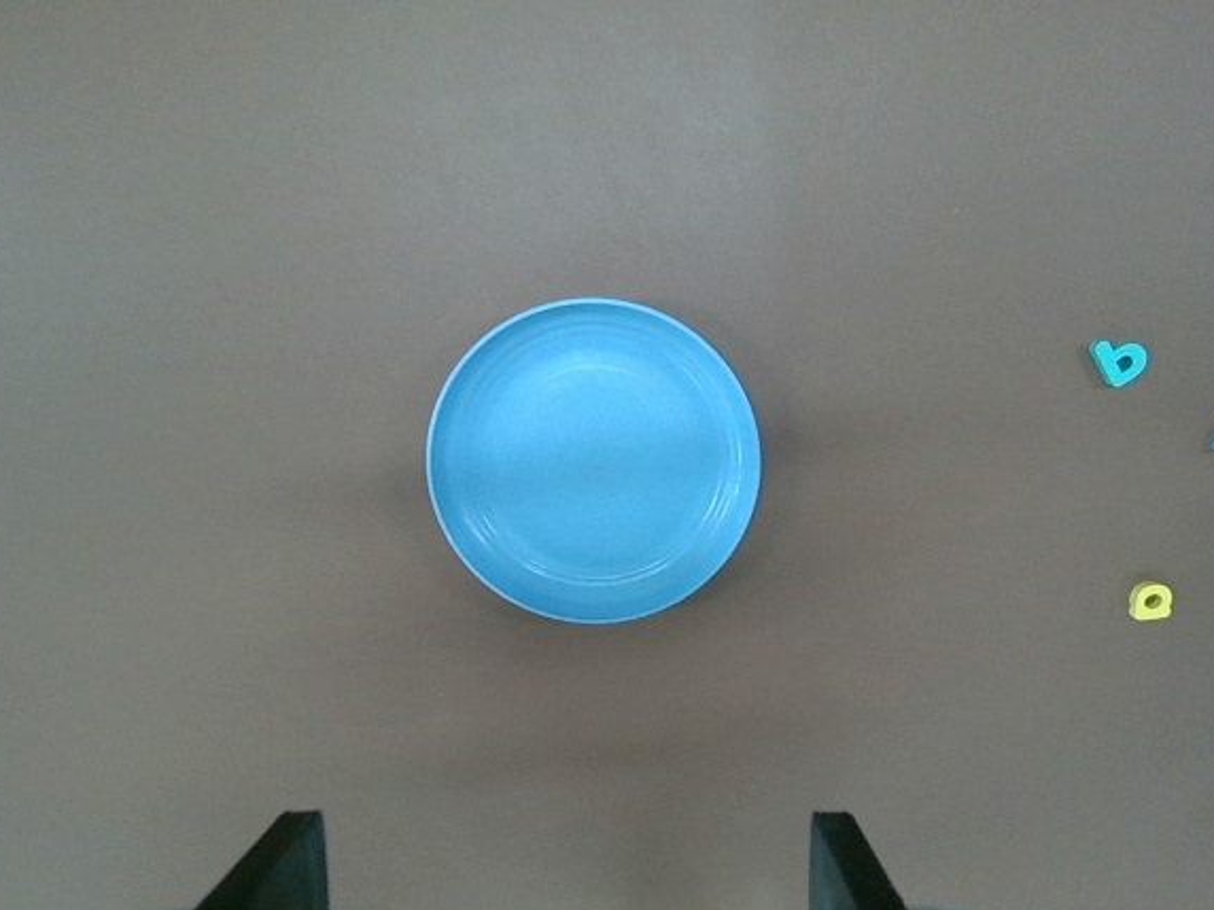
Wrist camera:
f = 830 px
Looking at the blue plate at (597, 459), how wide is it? Somewhere near 19.7 cm.
